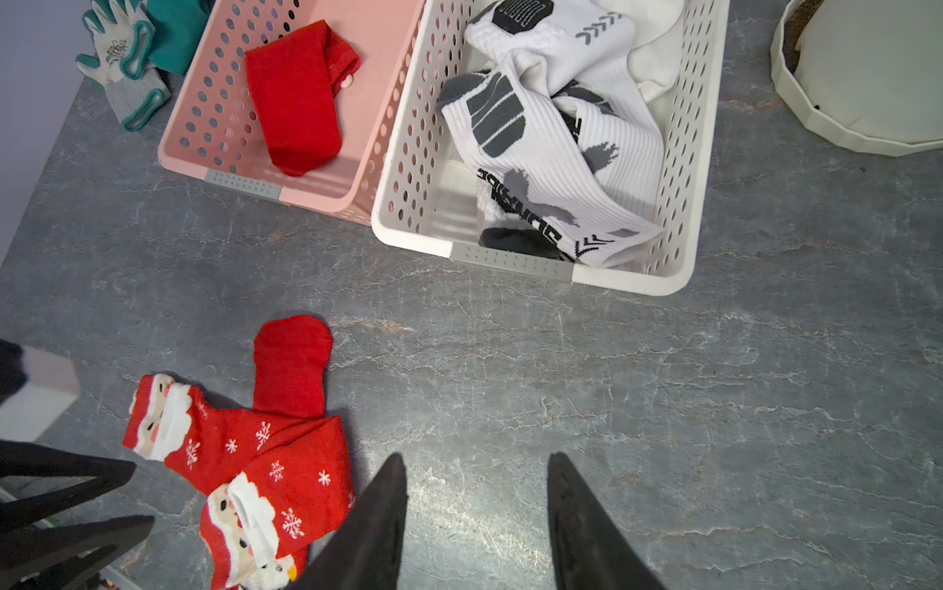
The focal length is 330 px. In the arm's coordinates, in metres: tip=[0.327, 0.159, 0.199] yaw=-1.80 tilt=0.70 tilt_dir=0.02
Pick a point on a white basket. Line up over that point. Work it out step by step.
White basket: at (638, 282)
Spot straight below the gripper: (521, 402)
Offset right in the image ~ 0.076 m
Offset up in the image ~ 0.074 m
Image right, in the arm's axes = (cos(yaw), sin(yaw)) = (cos(-1.80), sin(-1.80)) = (-0.227, -0.974)
Image up, in the arm's axes = (-sin(yaw), cos(yaw)) = (0.974, -0.227)
Move = offset right * image right + offset up * image up = 0.076 * (-0.227, -0.974) + 0.074 * (0.974, -0.227) = (0.055, -0.091) m
Goal = tip + move = (0.327, 0.159) + (0.055, -0.091) = (0.382, 0.068) m
Distance to move = sqrt(0.055**2 + (-0.091)**2) = 0.106 m
Lined up before moving (within 0.02 m)? 0.106 >= 0.02, so no
